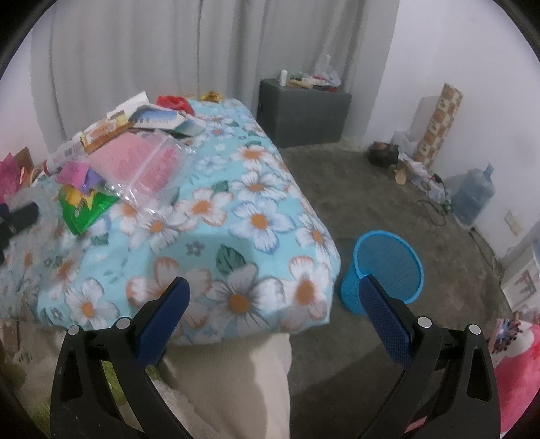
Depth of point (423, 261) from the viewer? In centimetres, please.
82.0 centimetres

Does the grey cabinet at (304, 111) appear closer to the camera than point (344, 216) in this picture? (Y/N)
N

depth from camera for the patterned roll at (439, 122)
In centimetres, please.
101.7 centimetres

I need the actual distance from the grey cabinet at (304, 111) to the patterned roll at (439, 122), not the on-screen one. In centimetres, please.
100.3 centimetres

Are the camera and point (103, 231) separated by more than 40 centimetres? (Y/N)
N

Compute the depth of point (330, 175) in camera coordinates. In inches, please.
45.7 inches

